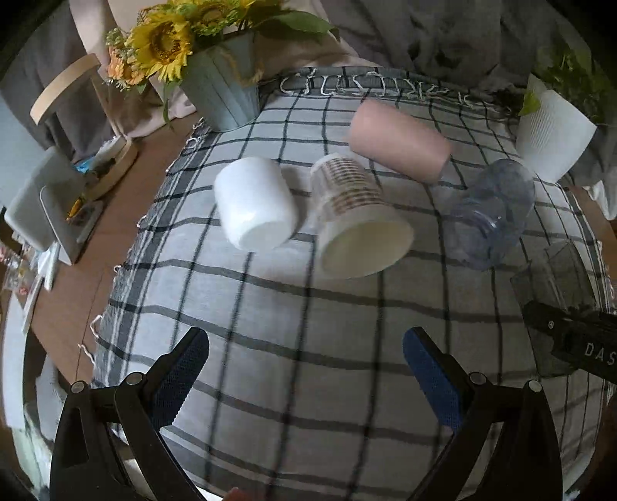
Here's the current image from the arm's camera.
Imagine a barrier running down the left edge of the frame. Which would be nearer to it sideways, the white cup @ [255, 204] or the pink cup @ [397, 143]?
The white cup.
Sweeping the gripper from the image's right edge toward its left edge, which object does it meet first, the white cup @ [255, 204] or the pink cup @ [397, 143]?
The pink cup.
